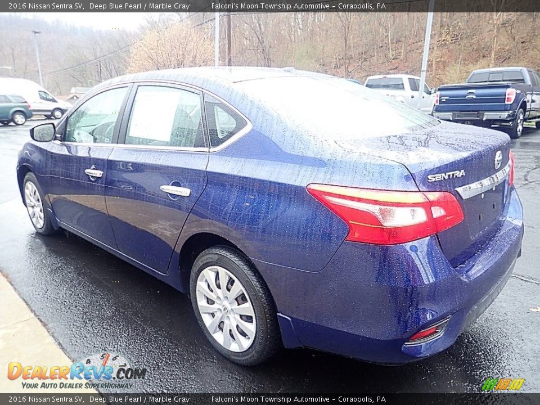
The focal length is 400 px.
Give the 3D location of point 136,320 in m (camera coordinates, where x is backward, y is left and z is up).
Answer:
(-2.81, 0.94, -0.83)

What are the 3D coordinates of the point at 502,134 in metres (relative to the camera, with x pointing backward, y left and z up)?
(-2.50, -1.46, 0.43)

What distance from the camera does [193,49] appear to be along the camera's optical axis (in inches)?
963

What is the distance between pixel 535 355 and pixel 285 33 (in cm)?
3593

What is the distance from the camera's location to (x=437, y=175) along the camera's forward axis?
1.75m

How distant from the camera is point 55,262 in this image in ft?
12.1

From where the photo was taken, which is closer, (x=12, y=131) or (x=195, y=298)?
(x=195, y=298)

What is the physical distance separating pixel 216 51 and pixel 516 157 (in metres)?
15.3

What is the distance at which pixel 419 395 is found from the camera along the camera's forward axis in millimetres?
2104

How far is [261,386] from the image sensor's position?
2.21 metres

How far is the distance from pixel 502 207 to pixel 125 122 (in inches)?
101

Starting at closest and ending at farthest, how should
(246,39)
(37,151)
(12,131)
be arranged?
(37,151) → (12,131) → (246,39)

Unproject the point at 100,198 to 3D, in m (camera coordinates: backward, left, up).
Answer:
(-3.06, 1.30, 0.03)

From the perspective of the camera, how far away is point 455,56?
28.2 meters

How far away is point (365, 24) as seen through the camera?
1316 inches

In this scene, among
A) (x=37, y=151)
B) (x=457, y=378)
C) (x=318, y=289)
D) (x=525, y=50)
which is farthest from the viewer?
(x=525, y=50)

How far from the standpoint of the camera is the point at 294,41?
3575 centimetres

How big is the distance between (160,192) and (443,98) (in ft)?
34.2

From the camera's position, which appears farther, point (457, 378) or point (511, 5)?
point (511, 5)

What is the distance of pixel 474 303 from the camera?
1924 millimetres

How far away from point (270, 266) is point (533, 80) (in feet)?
46.6

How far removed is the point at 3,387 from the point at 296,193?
195cm
